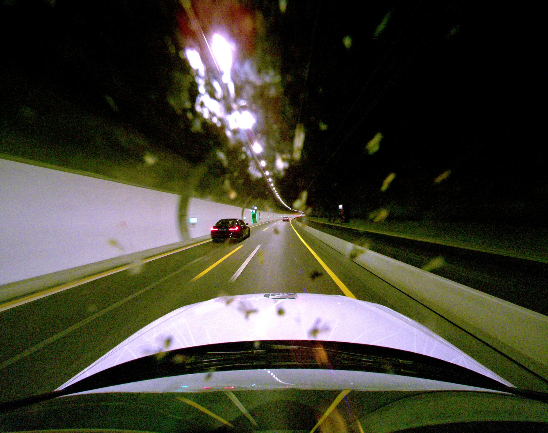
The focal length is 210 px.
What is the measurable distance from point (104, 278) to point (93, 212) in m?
3.68

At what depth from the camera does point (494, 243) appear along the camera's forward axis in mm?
9272

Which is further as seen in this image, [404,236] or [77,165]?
[404,236]

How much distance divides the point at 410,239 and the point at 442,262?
6871 mm

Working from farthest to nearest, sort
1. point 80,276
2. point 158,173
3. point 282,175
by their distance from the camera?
1. point 282,175
2. point 158,173
3. point 80,276

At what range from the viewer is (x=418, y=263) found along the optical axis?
20.5 ft

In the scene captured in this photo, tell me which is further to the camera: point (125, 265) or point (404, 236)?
point (404, 236)

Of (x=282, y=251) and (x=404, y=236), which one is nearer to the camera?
(x=282, y=251)

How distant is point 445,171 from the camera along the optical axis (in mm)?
11742

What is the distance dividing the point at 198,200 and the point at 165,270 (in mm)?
11330

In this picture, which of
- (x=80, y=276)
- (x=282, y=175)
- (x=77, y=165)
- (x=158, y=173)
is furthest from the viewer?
(x=282, y=175)

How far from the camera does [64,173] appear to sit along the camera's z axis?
634 cm

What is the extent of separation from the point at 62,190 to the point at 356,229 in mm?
21604

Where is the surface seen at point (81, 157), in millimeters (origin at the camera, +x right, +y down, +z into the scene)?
(-6317, -1827, 6596)

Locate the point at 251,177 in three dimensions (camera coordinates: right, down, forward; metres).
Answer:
(-3.28, -4.67, 25.34)

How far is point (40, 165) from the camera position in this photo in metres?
5.68

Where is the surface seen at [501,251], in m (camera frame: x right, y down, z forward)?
(8.57, 1.36, 7.85)

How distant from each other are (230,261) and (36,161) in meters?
5.95

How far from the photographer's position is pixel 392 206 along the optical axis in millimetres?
18491

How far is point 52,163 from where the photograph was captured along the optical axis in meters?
5.96

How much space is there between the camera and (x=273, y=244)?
36.6ft

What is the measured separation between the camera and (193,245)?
35.8 ft

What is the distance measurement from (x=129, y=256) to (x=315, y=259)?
724 cm
